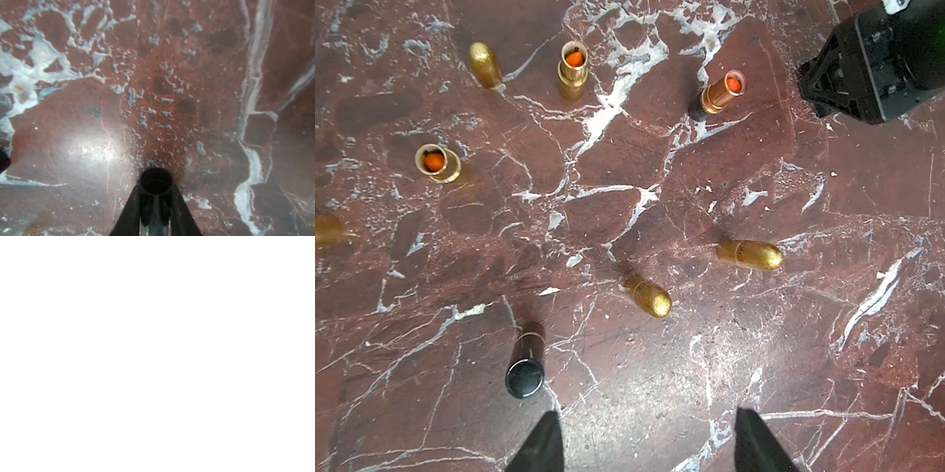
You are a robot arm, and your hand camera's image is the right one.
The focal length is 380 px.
How far forward, along the gripper's axis, is the uncapped lipstick at <720, 97> from the tips of the jaws?
=> Approximately 20 centimeters.
Is the gripper pointing at the uncapped lipstick at <720, 97> tightly enough, meaning within 3 centimeters?
=> Nope.
